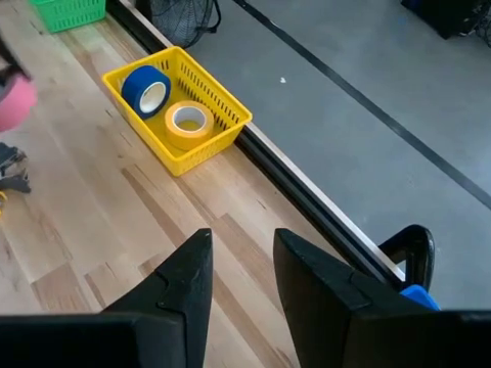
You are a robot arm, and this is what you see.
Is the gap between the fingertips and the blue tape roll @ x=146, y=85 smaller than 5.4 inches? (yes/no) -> No
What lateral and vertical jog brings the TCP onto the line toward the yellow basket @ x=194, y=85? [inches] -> Left: 1.5 inches and up: 1.0 inches
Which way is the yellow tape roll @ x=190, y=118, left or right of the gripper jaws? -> Left
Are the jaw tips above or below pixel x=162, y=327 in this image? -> Above
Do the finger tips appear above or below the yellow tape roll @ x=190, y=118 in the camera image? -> Below
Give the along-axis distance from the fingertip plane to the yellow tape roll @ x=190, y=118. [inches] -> 13.3 inches
